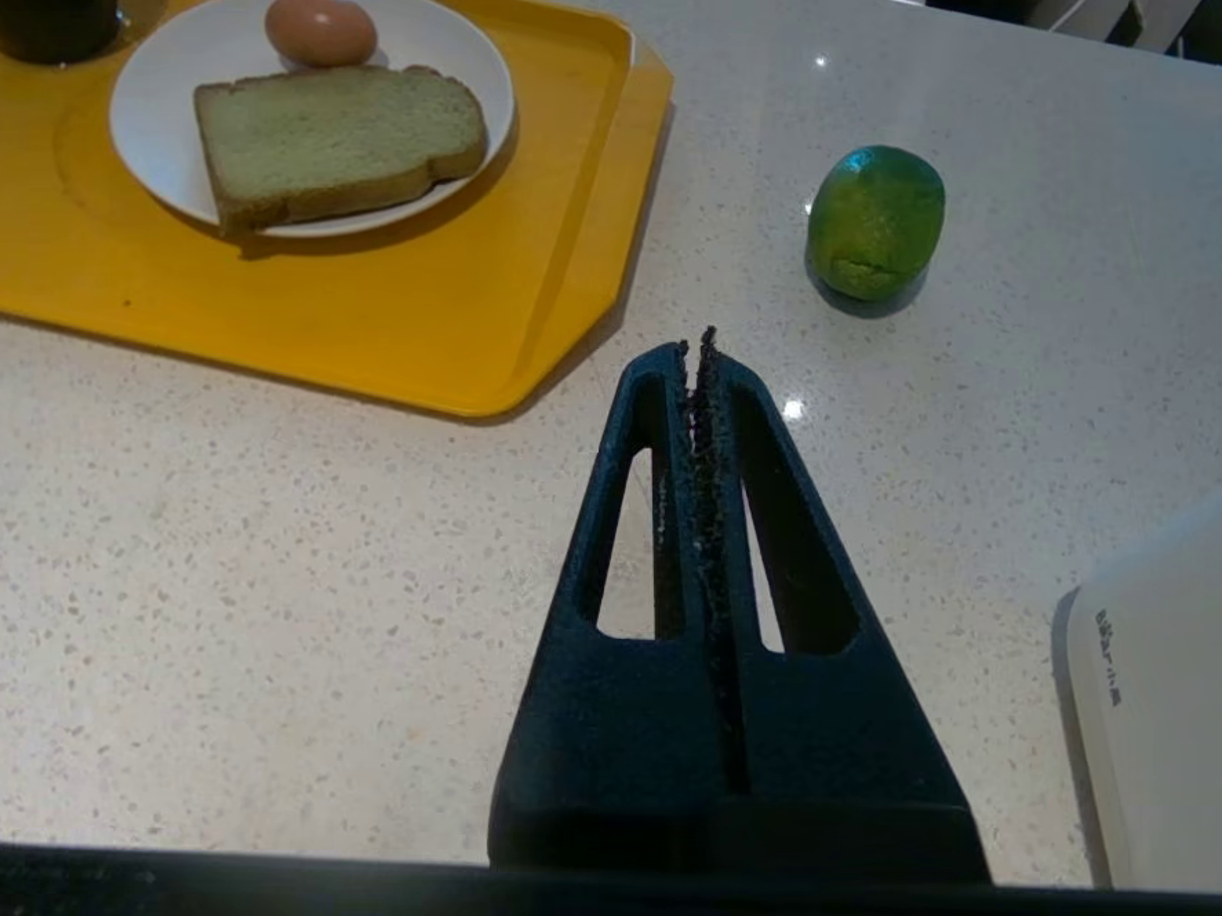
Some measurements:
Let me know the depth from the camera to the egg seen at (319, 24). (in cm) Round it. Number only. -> 46
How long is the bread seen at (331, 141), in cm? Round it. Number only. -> 13
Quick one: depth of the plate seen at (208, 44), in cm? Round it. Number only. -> 48
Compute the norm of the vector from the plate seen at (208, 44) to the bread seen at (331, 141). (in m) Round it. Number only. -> 0.11
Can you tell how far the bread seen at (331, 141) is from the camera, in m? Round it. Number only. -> 0.44
